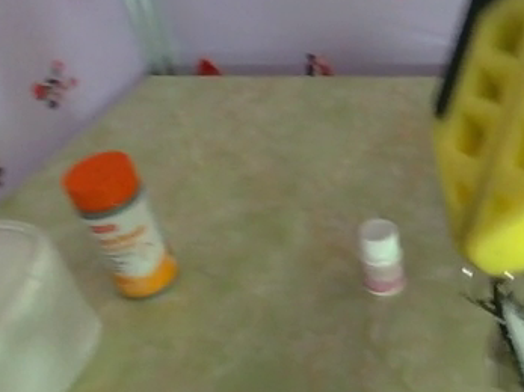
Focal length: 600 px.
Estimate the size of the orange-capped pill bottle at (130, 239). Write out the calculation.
Real size ≈ 11.4 cm
Opposite edges: (89, 157), (156, 291)
Size in the image = √((156 − 89)² + (291 − 157)²) = 150 px
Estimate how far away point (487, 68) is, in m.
0.142
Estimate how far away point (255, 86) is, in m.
0.745
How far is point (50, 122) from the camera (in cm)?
72.3
